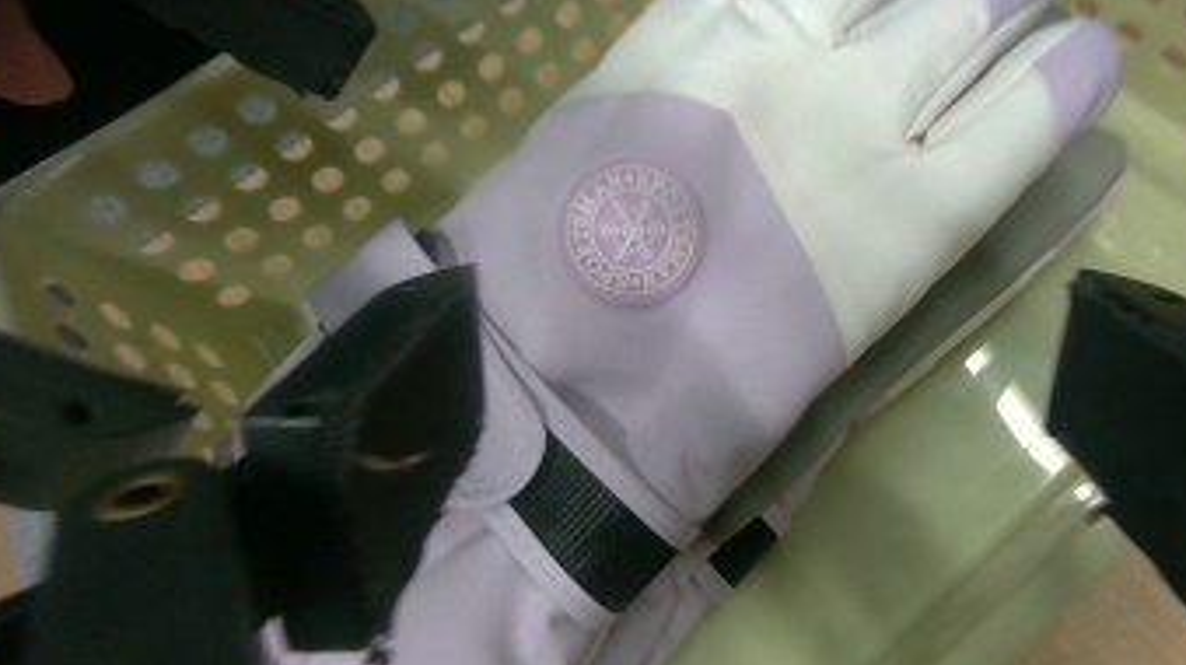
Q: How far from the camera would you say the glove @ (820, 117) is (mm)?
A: 161 millimetres
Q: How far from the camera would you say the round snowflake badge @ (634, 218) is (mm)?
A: 155 millimetres
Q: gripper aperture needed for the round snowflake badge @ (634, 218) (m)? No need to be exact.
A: 0.03 metres
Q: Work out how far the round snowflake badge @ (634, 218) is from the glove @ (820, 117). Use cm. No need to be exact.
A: 4 centimetres
